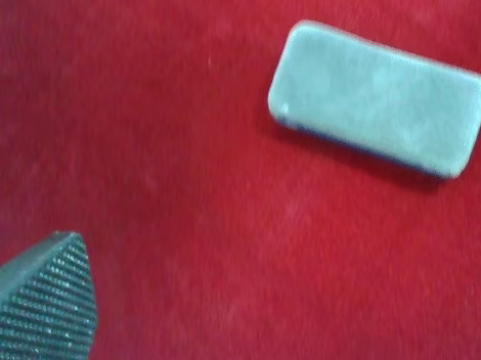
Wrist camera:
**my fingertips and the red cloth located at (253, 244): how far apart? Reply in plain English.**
The straight-line distance between the gripper tips and the red cloth is 23.0 cm.

